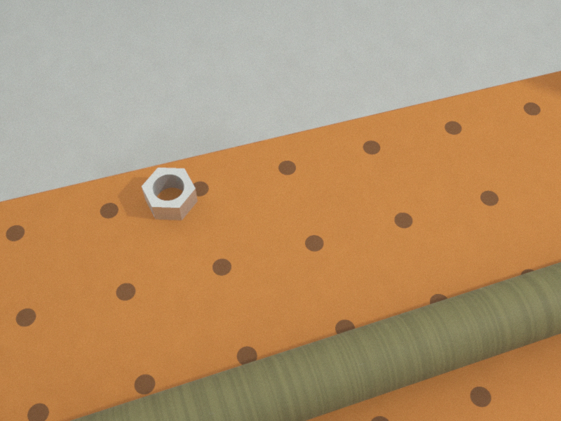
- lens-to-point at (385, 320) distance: 270 mm
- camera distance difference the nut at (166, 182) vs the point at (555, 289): 48 mm
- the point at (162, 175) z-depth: 314 mm
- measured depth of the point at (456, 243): 309 mm
